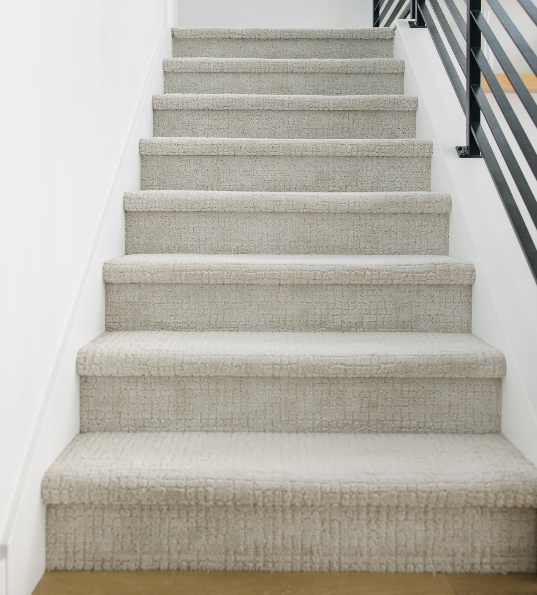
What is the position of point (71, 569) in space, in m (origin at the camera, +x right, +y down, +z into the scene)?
(-0.34, 0.47, 0.83)

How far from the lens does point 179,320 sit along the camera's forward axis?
1.14m

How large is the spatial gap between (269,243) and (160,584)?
0.83m

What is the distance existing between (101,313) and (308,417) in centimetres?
54

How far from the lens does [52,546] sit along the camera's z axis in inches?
32.7

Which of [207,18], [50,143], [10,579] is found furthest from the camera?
[207,18]

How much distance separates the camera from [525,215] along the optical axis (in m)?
1.99

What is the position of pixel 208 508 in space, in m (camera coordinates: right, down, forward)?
(-0.10, 0.37, 0.83)

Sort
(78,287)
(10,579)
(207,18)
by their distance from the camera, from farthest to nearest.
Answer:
1. (207,18)
2. (78,287)
3. (10,579)

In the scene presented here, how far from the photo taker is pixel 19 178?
29.8 inches

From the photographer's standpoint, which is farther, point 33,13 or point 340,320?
point 340,320

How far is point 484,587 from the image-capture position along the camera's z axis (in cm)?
78

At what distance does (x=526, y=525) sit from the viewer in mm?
816

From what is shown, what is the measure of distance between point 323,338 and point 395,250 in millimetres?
391

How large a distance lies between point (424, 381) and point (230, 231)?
65 cm

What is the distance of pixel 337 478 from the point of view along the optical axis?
0.81m

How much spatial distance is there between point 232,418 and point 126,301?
393 millimetres

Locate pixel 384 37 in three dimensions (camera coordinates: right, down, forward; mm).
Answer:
(491, -1102, 2001)

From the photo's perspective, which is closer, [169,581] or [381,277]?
[169,581]

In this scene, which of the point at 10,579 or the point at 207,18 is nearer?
the point at 10,579

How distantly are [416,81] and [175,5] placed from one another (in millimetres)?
1404

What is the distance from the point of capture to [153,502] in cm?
82

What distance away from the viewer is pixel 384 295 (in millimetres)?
1136
